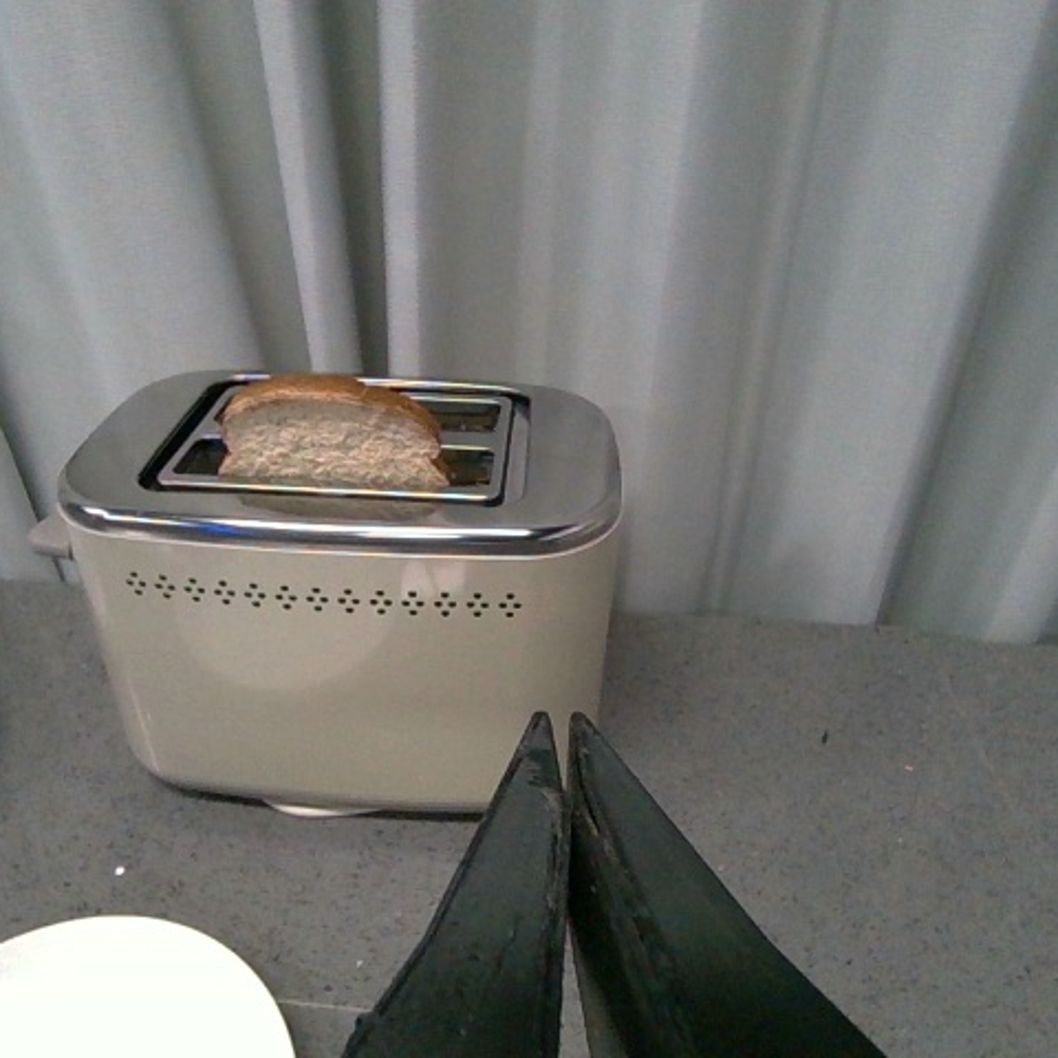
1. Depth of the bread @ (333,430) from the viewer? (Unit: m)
Roughly 0.361 m.
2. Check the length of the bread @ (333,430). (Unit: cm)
Roughly 9.1 cm.
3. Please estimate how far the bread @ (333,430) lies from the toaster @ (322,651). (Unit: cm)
Roughly 9.6 cm.
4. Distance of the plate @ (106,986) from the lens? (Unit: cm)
Roughly 37.1 cm.
